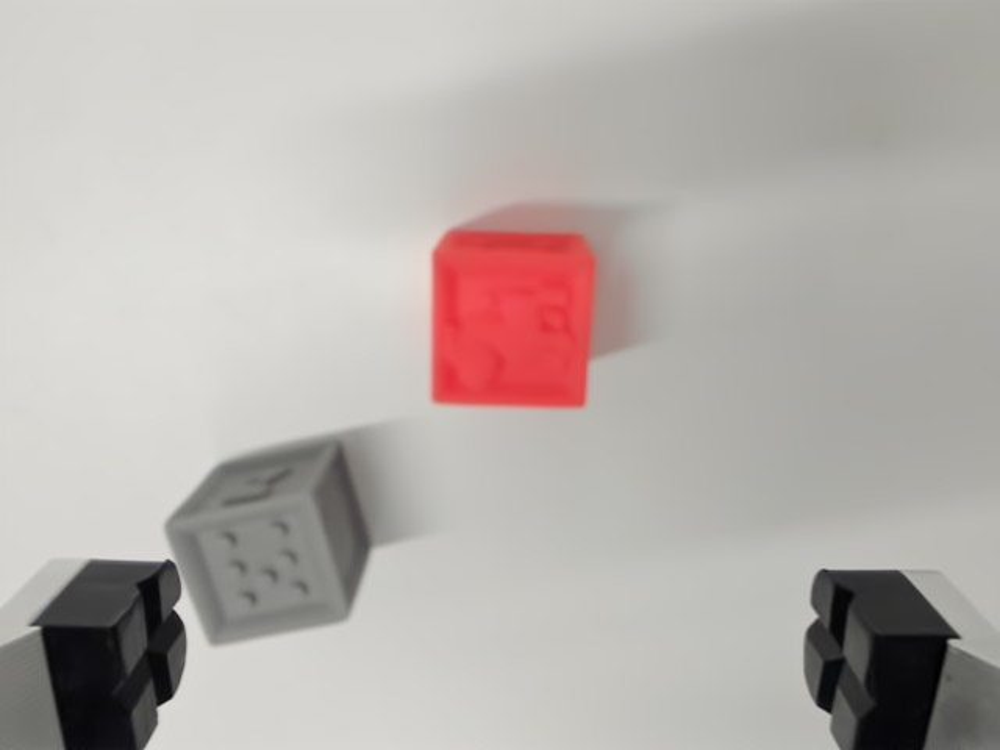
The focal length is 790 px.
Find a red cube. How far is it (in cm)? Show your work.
Pixel: (511, 292)
Endpoints: (434, 316), (589, 321)
Apparent size = sqrt((589 - 434)^2 + (321 - 316)^2) = 155 px
True size: about 5.2 cm
Distance = focal length * true size / apparent size = 790 * 5.2 / 155 = 26.5 cm
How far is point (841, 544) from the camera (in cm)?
34.4
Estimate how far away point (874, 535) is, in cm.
34.3
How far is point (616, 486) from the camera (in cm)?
33.8
